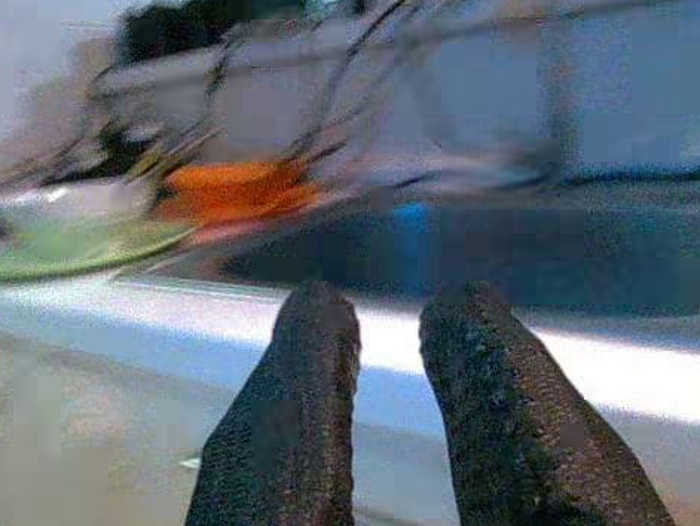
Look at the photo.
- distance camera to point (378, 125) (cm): 86
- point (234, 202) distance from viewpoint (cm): 76
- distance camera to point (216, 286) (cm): 46
